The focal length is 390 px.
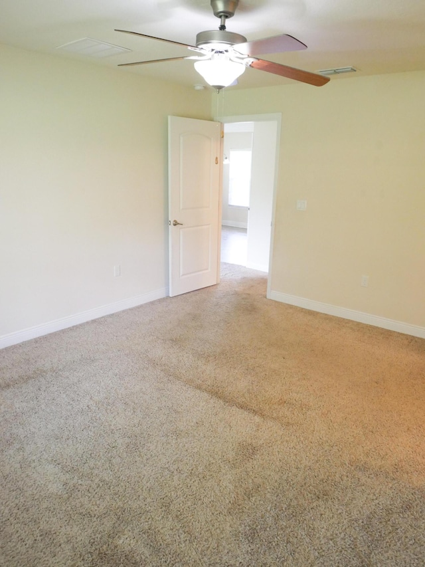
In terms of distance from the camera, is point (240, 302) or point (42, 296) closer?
point (42, 296)

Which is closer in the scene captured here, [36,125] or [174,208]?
[36,125]

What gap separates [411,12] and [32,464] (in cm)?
325

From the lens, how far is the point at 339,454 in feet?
7.57

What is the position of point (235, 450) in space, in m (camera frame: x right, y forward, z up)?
(0.14, 2.32, -0.98)

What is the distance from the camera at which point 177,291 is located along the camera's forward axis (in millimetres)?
4953

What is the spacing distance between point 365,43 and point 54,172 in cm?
272

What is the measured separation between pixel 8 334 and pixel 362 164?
3787 millimetres

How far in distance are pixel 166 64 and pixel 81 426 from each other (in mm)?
3041

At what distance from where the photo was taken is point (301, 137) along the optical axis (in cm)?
434

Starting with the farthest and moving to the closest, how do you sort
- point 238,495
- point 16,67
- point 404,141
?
point 404,141
point 16,67
point 238,495

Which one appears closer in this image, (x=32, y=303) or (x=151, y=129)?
(x=32, y=303)

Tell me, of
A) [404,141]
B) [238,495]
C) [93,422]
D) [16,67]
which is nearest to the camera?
[238,495]

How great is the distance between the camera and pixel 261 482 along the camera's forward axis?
2086 millimetres

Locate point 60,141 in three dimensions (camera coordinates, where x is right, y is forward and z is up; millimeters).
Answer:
(-1383, 3561, 1284)

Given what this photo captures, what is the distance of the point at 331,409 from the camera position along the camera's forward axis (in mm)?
2736

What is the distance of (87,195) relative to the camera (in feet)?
12.7

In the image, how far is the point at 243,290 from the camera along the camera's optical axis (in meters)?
5.29

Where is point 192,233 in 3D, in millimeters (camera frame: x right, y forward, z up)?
(-247, 4953, 629)

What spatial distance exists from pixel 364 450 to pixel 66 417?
6.20ft

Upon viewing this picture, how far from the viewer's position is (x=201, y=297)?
4.95 meters

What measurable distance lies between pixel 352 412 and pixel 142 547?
164cm

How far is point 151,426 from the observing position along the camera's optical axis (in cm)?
251
